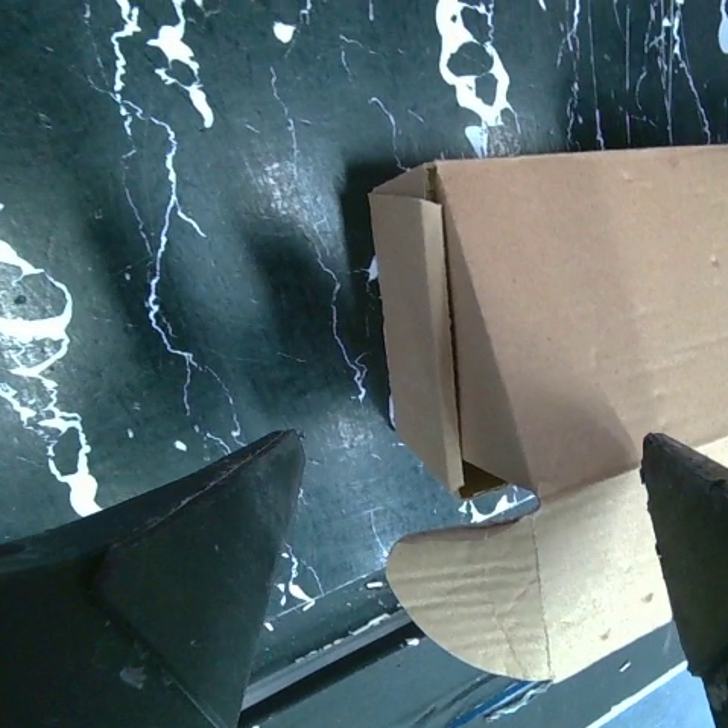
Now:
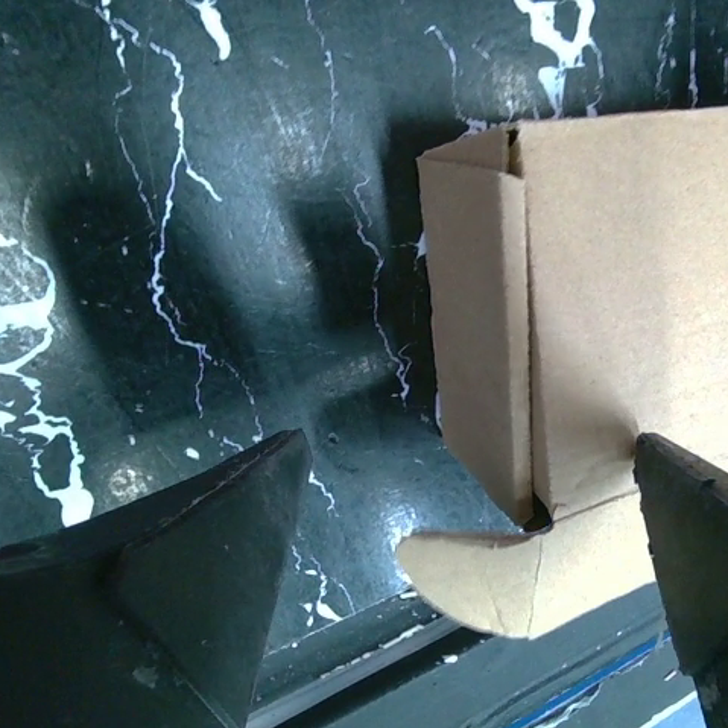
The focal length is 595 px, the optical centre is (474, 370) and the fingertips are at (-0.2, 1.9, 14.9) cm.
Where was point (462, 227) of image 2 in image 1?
[400, 245]
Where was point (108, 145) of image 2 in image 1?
[117, 194]
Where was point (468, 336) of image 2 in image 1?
[407, 342]
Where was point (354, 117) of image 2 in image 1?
[313, 169]
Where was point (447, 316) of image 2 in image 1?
[394, 323]
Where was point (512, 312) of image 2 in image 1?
[436, 309]
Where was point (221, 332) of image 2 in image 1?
[205, 342]
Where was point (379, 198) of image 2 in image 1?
[336, 233]
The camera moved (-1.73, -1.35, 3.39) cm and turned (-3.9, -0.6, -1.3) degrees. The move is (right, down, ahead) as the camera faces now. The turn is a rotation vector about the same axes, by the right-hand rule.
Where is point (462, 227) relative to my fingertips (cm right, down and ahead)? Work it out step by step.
Same point in image 1: (400, 245)
Lens distortion: small
Without the rotation = (400, 245) rotated by (3.9, 0.6, 1.3) degrees = (408, 201)
Shift in x = 408 - 462 = -54 px
Pixels from centre = 408 - 474 = -66 px
Depth = (focal length * move right - pixels from centre * move ahead) / shift = (595 * (-1.73) - (-66) * 3.39) / (-54) = (-1029.35 - (-223.74)) / (-54) = -805.61 / (-54) = 14.9 cm
Right of the camera = (x - centre x) * depth / focal length = (462 - 474) * 14.9 / 595 = -0.3 cm
Down from the camera = (y - centre y) * depth / focal length = (227 - 370) * 14.9 / 595 = -3.6 cm
Offset = (right, down, depth) - fingertips = (-0.3, -3.6, 14.9) - (-0.2, 1.9, 14.9) = (-0.1, -5.5, 0.0) cm
Between the fingers? no
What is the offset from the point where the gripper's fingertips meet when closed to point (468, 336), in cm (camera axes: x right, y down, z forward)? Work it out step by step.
Same point in image 1: (407, 342)
Lens distortion: small
Without the rotation = (407, 342) rotated by (3.9, 0.6, 1.3) degrees = (414, 300)
Shift in x = 414 - 468 = -54 px
Pixels from centre = 414 - 474 = -60 px
Depth = (focal length * move right - pixels from centre * move ahead) / shift = (595 * (-1.73) - (-60) * 3.39) / (-54) = (-1029.35 - (-203.4)) / (-54) = -825.95 / (-54) = 15.3 cm
Right of the camera = (x - centre x) * depth / focal length = (468 - 474) * 15.3 / 595 = -0.2 cm
Down from the camera = (y - centre y) * depth / focal length = (336 - 370) * 15.3 / 595 = -0.9 cm
Offset = (right, down, depth) - fingertips = (-0.2, -0.9, 15.3) - (-0.2, 1.9, 14.9) = (0.0, -2.8, 0.4) cm
Between the fingers? no
